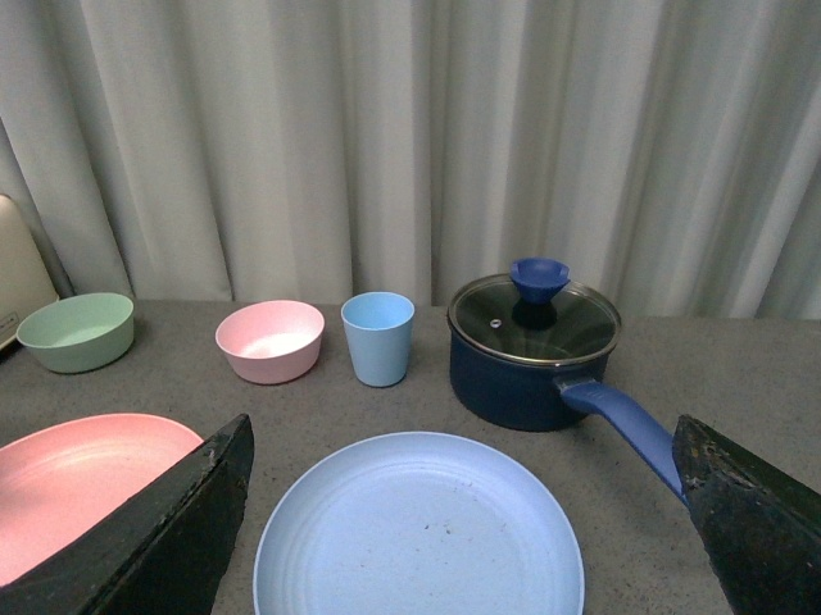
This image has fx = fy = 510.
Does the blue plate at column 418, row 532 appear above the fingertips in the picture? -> no
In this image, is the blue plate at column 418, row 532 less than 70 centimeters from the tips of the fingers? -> yes
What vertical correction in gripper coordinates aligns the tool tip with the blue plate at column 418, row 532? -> 27.7 centimeters down
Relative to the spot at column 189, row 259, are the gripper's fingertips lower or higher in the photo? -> lower
